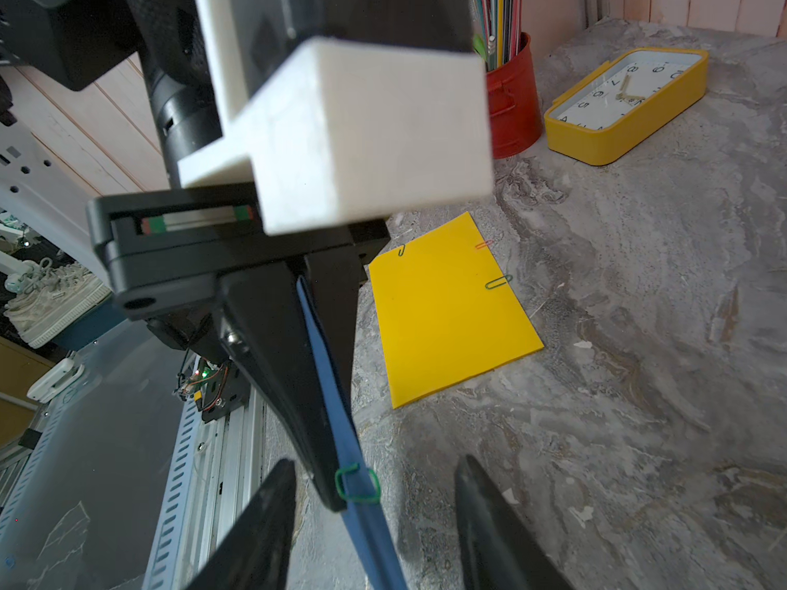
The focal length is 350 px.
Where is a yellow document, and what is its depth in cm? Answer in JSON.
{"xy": [455, 323], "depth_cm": 37.1}
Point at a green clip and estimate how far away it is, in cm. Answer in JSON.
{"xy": [354, 468], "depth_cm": 10.2}
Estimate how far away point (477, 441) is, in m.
0.290
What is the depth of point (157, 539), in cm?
38.6
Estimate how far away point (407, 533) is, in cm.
27.4
